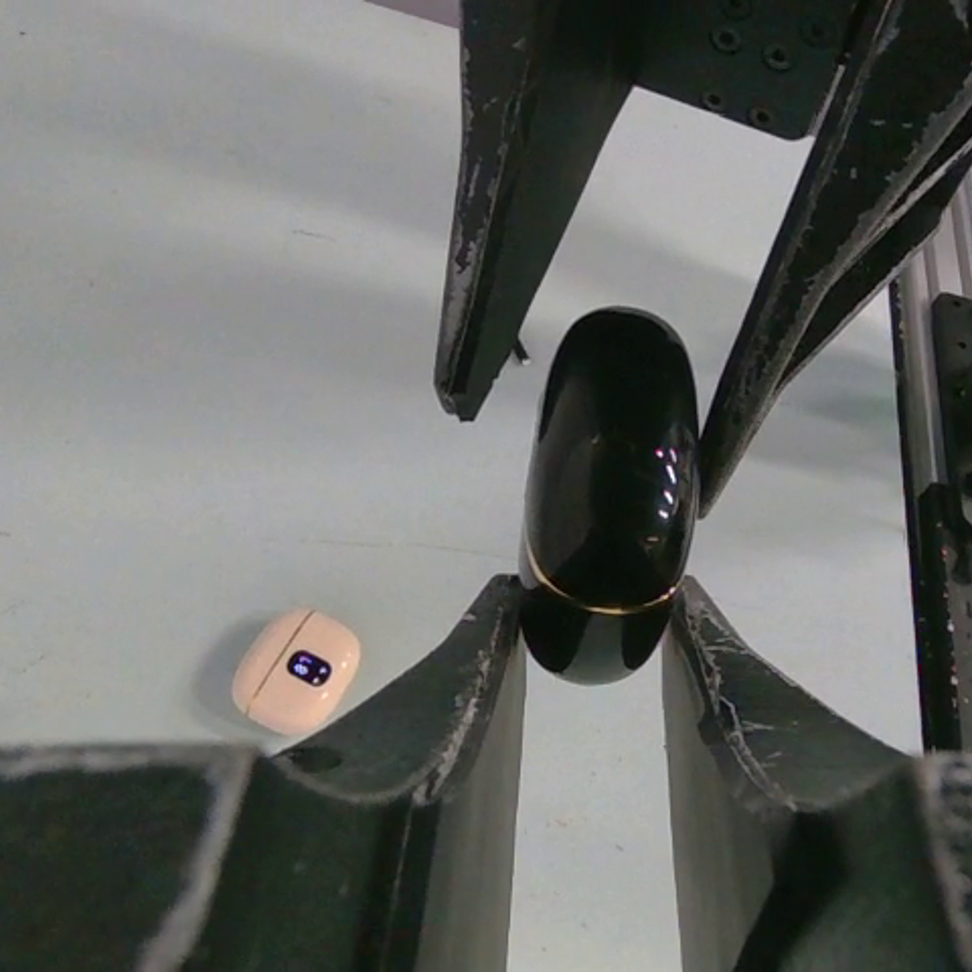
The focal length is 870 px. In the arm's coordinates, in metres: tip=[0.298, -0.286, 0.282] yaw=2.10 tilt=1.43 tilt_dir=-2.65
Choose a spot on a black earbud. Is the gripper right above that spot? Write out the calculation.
Black earbud: pixel (608, 505)
Spot straight below the gripper: (602, 598)
Error right in the image ≈ -0.005 m
Error up in the image ≈ 0.001 m
Image right, in the arm's axes = (cos(yaw), sin(yaw)) = (cos(2.10), sin(2.10)) = (-0.505, 0.863)
Image up, in the arm's axes = (-sin(yaw), cos(yaw)) = (-0.863, -0.505)
Move = error right × image right + error up × image up = -0.005 × (-0.505, 0.863) + 0.001 × (-0.863, -0.505) = (0.002, -0.005) m
Goal = tip + move = (0.298, -0.286) + (0.002, -0.005) = (0.300, -0.291) m
Length of the move = √(0.002² + (-0.005)²) = 0.005 m
Lined up (within 0.02 m)? 0.005 < 0.02, so yes
